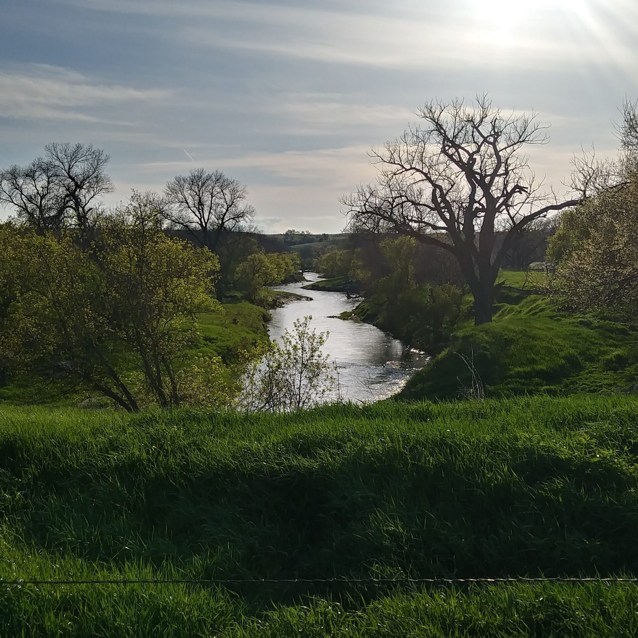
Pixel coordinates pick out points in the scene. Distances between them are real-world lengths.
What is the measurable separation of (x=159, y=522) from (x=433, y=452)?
304 cm

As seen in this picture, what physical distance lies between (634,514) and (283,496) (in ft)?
11.2

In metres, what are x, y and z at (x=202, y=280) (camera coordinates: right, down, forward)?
(-4.32, -1.43, 18.53)

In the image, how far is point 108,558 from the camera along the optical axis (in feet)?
14.9

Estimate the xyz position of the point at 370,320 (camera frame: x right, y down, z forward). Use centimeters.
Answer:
(563, 20, 5456)

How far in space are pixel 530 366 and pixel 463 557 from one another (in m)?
16.4

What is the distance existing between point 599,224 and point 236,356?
2315cm

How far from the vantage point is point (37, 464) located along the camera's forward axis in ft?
20.4

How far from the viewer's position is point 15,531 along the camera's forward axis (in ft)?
16.3

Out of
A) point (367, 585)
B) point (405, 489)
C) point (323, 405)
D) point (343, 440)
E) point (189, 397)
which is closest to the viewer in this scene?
point (367, 585)

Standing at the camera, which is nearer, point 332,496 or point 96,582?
point 96,582

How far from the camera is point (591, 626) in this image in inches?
133

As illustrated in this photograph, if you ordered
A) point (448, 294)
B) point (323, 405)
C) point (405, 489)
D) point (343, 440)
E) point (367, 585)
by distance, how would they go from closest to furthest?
point (367, 585) < point (405, 489) < point (343, 440) < point (323, 405) < point (448, 294)

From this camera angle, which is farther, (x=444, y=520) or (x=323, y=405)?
(x=323, y=405)

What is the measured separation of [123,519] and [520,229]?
24656 millimetres

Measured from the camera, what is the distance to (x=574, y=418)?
6.61 meters

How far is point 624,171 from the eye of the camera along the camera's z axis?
21281 mm

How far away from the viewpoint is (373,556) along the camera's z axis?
4.55 meters

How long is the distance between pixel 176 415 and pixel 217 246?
6357cm

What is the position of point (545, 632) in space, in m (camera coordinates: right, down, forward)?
(1.55, 2.14, 3.42)

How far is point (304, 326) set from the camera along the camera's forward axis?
17328 millimetres

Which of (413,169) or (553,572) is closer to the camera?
(553,572)

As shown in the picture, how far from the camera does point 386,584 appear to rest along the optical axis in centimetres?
417
